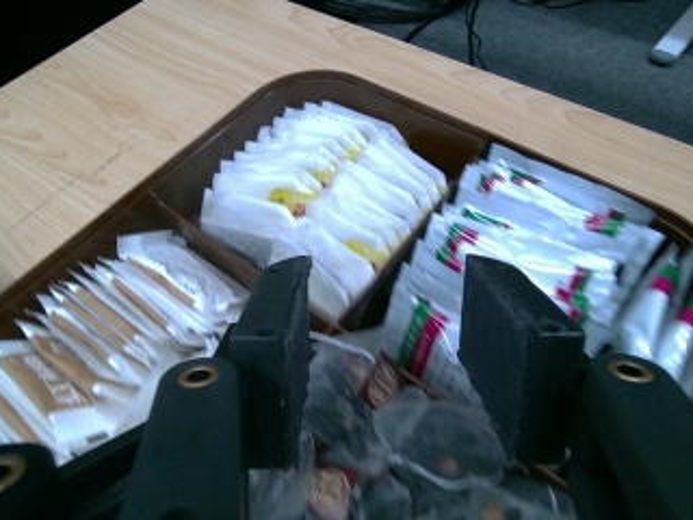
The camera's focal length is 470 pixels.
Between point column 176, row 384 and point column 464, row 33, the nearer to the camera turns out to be point column 176, row 384.
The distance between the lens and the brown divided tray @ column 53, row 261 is 22.0 cm.
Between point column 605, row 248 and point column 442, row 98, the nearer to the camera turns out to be point column 605, row 248.
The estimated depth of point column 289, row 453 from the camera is 7.6 cm.
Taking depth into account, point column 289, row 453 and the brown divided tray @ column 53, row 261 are 19.6 cm apart.
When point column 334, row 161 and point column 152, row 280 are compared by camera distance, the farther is point column 334, row 161.
